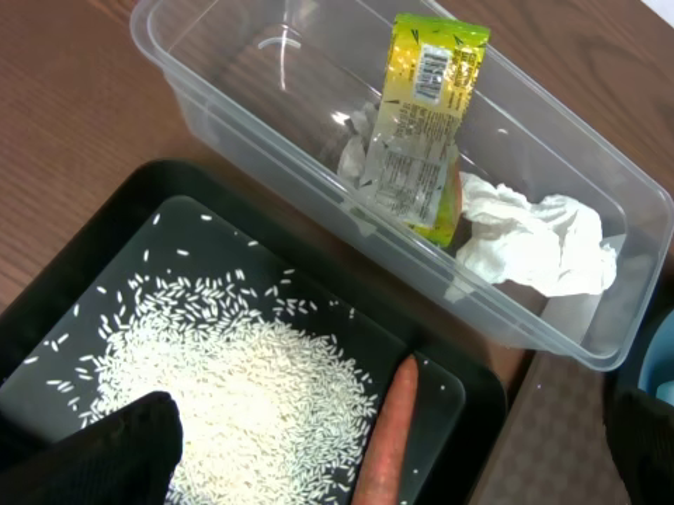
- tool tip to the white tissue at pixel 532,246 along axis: 8.1 inches
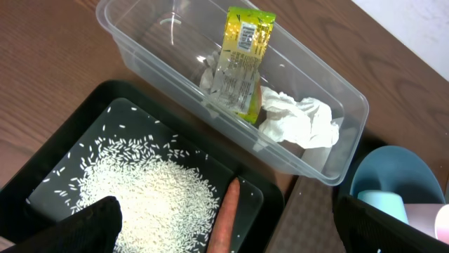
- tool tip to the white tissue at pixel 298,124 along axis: 8.1 inches
